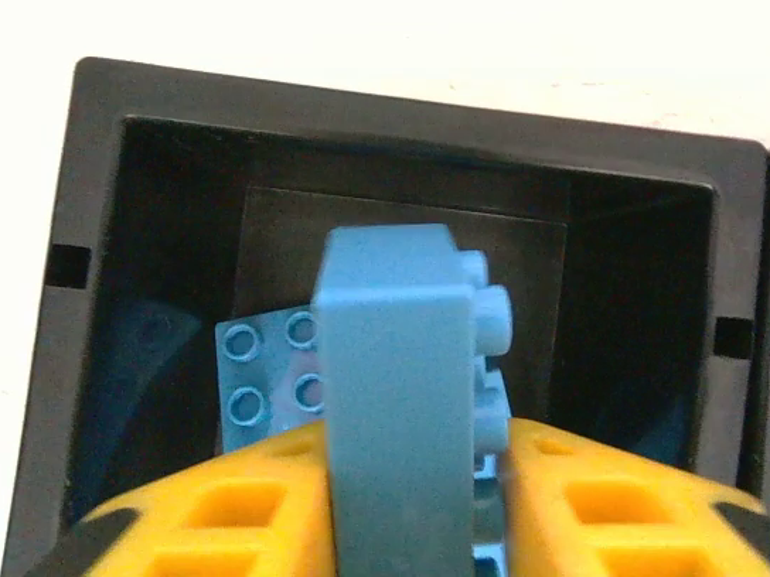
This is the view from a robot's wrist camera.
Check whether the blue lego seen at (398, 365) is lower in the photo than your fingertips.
nope
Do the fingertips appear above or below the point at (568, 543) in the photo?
above
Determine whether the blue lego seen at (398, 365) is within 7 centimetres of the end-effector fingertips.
yep
